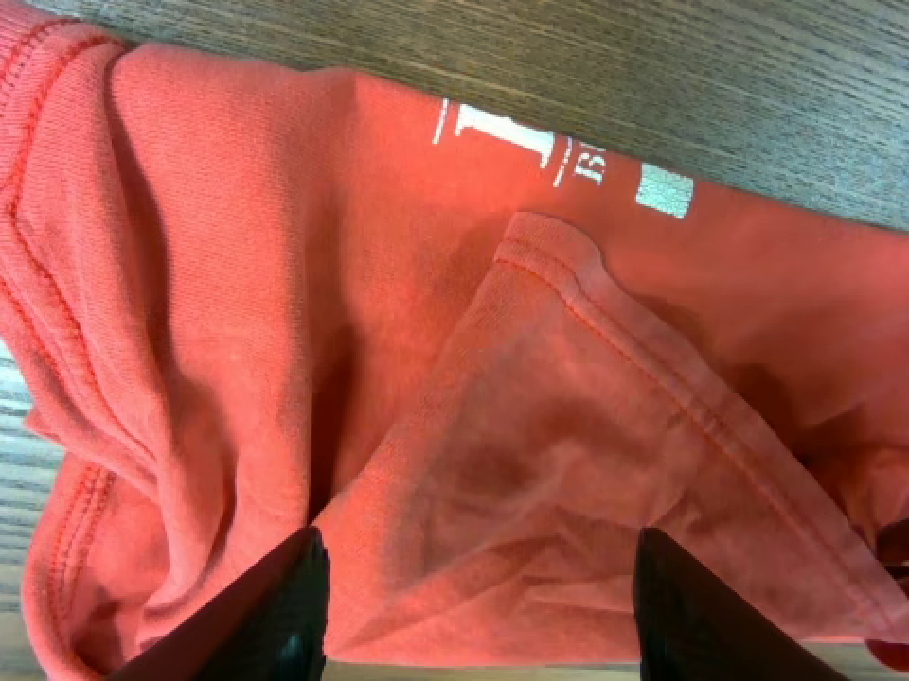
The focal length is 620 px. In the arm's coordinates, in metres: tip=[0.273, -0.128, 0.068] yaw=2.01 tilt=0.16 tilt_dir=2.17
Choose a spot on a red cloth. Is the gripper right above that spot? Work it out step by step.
Red cloth: at (381, 318)
Spot straight below the gripper: (445, 390)
Error right in the picture ≈ -0.014 m
Error up in the picture ≈ 0.013 m
Picture right, in the arm's axes = (cos(yaw), sin(yaw)) = (cos(2.01), sin(2.01)) = (-0.425, 0.905)
Picture up, in the arm's axes = (-sin(yaw), cos(yaw)) = (-0.905, -0.425)
Move = error right · picture right + error up · picture up = -0.014 · (-0.425, 0.905) + 0.013 · (-0.905, -0.425) = (-0.006, -0.018) m
Target = tip + move = (0.273, -0.128) + (-0.006, -0.018) = (0.267, -0.146) m
Length of the move = √((-0.006)² + (-0.018)²) = 0.019 m
Lined up (within 0.02 m)? 0.019 < 0.02, so yes
